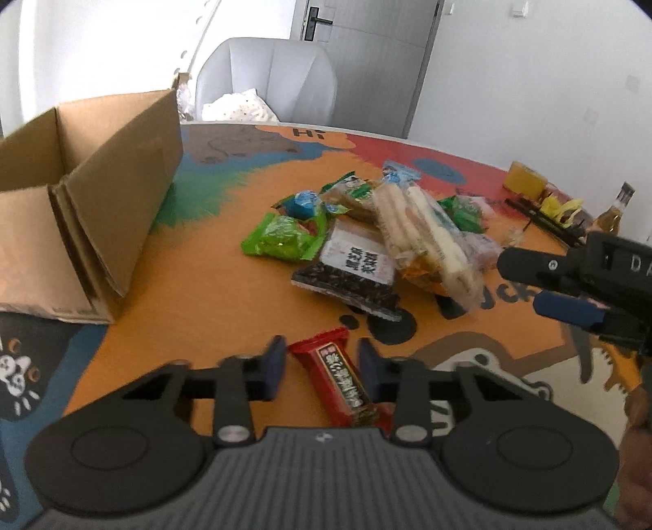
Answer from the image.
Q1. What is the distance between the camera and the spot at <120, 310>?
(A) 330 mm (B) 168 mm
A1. B

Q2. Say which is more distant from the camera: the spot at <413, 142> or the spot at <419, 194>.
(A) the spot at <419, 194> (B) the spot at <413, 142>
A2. B

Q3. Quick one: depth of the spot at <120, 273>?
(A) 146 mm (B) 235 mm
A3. A

